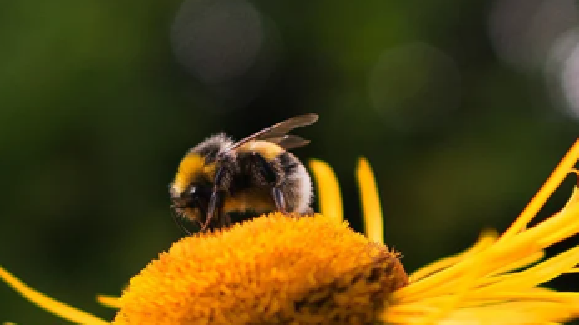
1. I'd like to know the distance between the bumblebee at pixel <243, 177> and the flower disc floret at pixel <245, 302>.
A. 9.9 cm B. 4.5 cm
B. 4.5 cm
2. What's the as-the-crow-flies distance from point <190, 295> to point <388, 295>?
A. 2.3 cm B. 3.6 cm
A. 2.3 cm
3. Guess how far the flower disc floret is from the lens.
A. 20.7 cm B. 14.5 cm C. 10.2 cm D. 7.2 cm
A. 20.7 cm
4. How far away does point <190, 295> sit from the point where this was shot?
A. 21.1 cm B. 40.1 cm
A. 21.1 cm
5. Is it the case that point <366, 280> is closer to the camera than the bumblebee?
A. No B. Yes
B. Yes
